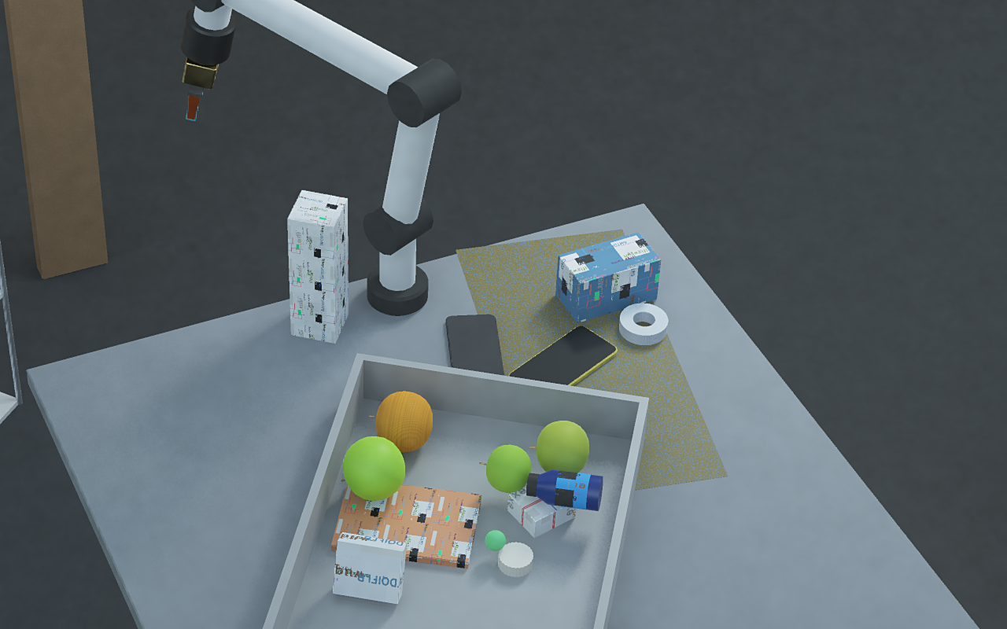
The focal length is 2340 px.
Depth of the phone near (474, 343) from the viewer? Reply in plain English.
About 3.29 metres from the camera.
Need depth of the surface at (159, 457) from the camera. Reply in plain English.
Around 3.11 metres.
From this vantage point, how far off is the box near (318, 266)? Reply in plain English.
The box near (318, 266) sits about 3.20 metres away.
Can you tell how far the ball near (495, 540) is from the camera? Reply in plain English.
Approximately 2.96 metres.
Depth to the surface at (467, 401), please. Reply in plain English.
The depth is 3.17 metres.
